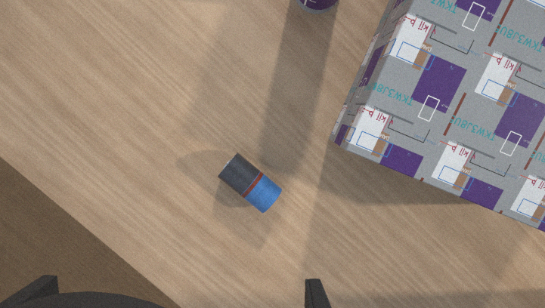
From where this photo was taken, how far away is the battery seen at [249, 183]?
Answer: 0.33 m
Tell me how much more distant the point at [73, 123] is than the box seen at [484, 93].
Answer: 0.10 m
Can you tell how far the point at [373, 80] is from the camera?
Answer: 0.26 m
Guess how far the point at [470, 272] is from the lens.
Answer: 0.37 m
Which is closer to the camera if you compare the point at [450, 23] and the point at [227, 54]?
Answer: The point at [450, 23]
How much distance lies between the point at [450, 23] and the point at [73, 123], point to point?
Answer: 0.37 m
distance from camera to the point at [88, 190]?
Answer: 0.36 m
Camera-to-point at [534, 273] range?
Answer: 0.37 m
